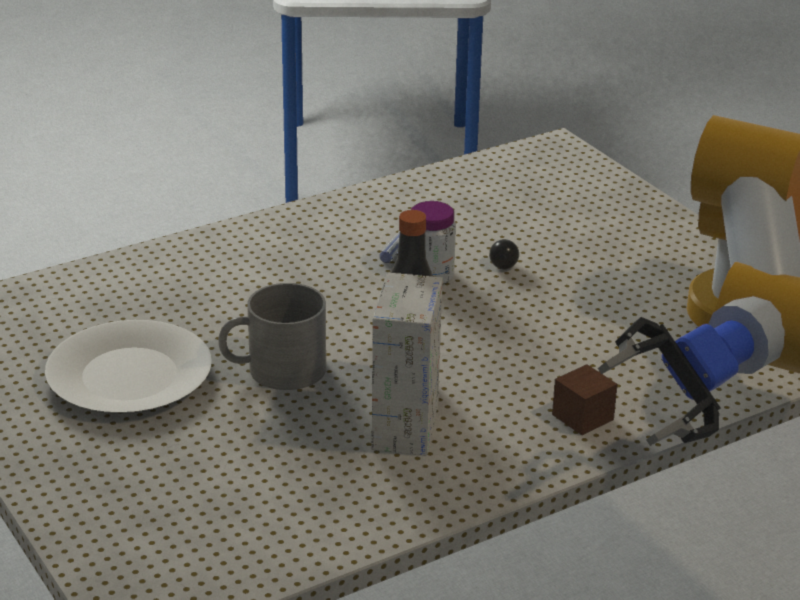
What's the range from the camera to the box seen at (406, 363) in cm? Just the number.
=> 184
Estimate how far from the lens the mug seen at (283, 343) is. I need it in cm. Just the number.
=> 197
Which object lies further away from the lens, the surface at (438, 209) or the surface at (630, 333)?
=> surface at (438, 209)
